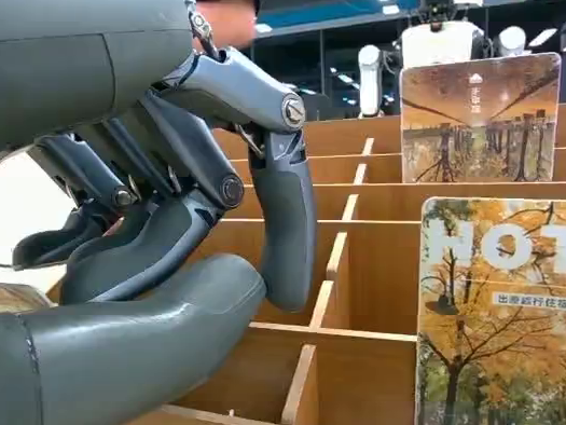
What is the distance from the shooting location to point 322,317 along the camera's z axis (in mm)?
130

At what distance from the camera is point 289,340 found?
124 millimetres

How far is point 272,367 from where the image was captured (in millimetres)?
128

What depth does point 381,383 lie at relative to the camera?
4.73 inches

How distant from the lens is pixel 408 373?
0.118 m

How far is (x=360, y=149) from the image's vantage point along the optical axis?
0.741 feet

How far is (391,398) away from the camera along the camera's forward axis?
0.396 feet

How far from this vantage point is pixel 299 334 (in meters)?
0.122

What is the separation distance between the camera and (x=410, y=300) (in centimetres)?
16.2
